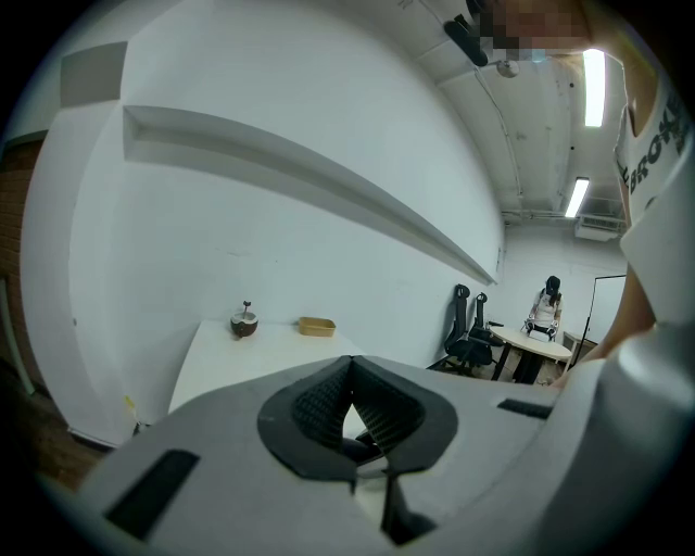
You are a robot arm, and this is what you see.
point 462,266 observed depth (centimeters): 193
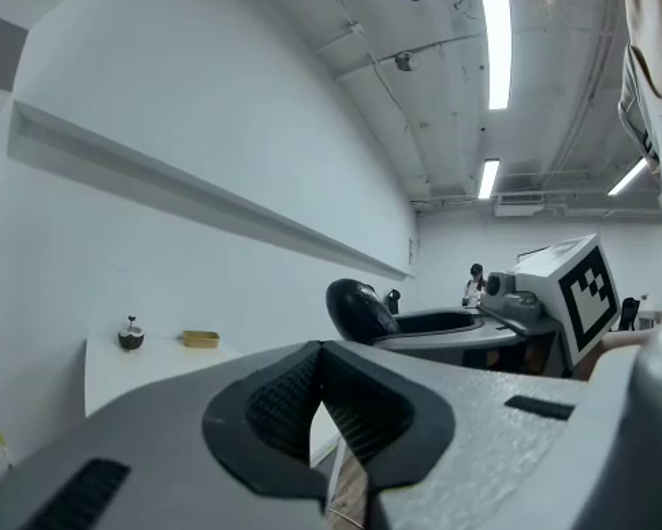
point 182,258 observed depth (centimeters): 85
